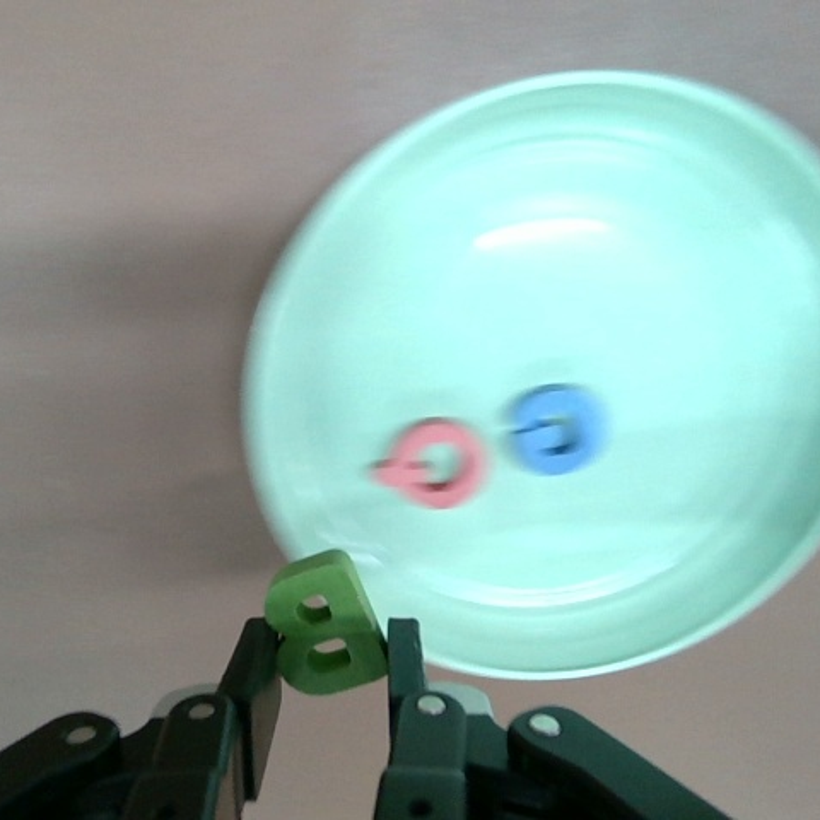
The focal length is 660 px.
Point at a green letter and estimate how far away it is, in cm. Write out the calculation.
Location: (323, 624)
Edges: (299, 560), (343, 691)
Size in pixels = sqrt((343 - 299)^2 + (691 - 560)^2) = 138 px
Actual size: about 3.2 cm
Depth = focal length * actual size / size in pixels = 660 * 3.2 / 138 = 15.3 cm
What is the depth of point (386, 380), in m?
0.222
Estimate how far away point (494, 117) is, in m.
0.185
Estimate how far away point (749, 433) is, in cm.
22.9
